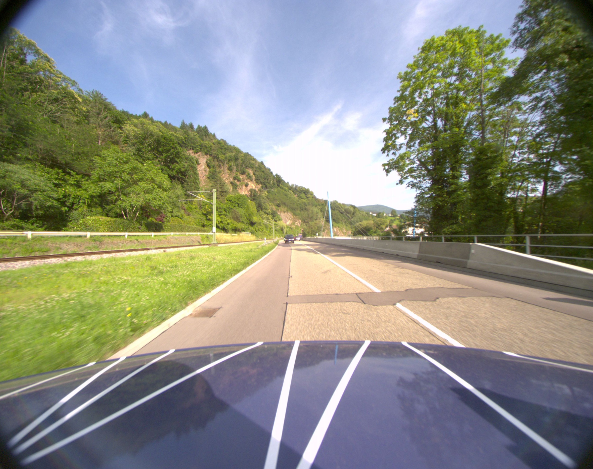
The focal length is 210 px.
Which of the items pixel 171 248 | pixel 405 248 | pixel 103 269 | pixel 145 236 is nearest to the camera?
pixel 103 269

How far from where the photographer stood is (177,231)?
3749 cm

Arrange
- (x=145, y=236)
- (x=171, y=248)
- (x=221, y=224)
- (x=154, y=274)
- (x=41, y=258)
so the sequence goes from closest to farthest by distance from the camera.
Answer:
(x=154, y=274) → (x=41, y=258) → (x=171, y=248) → (x=145, y=236) → (x=221, y=224)

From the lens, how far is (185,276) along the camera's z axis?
26.1ft

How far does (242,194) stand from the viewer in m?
79.2

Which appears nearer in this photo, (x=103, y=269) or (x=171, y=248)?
(x=103, y=269)

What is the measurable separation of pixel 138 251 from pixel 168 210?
3376 cm

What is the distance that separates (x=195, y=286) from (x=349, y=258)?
32.5ft

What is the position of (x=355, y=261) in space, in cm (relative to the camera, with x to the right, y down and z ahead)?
(348, 147, 1259)

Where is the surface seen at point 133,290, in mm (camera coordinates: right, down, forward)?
(-4593, 1497, 5817)

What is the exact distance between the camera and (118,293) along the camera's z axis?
5393mm

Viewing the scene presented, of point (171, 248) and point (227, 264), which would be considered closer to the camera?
point (227, 264)

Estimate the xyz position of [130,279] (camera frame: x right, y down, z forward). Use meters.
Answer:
(-5.57, 1.42, 6.92)

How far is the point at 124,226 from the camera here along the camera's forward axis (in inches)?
1028

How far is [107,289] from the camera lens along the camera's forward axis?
5.78 metres

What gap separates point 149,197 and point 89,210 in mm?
7620

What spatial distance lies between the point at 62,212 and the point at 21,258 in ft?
49.6

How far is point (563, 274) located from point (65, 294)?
40.4ft

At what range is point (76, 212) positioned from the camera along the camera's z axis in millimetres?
25006

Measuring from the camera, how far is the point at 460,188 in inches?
665

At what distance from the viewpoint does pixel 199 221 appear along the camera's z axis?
5379 centimetres

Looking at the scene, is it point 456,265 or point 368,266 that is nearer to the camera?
point 456,265

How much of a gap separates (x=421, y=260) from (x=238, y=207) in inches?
2979
